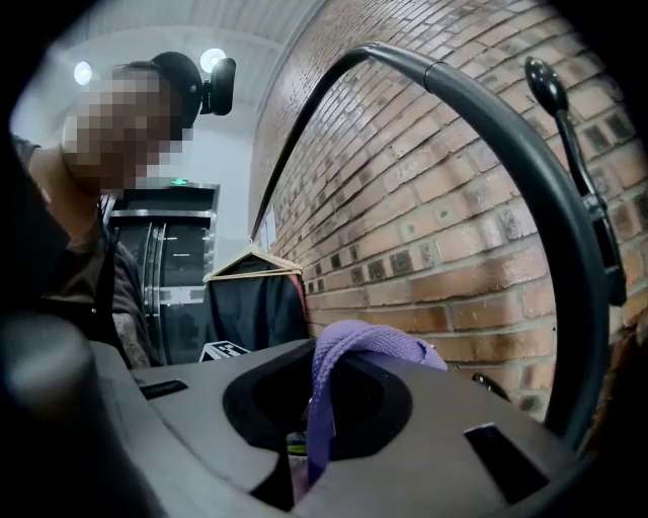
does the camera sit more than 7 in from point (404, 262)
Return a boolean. True
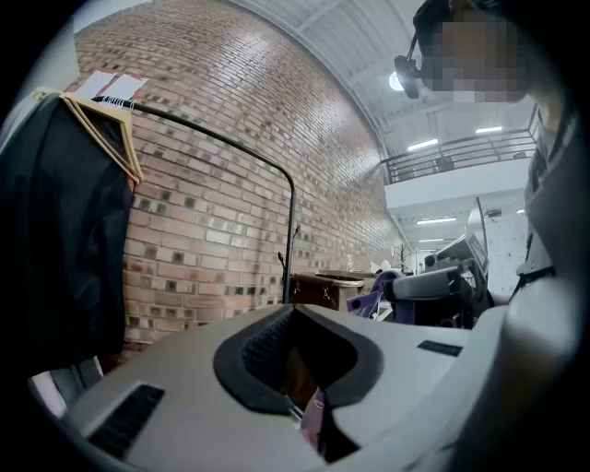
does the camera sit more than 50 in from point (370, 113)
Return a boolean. True
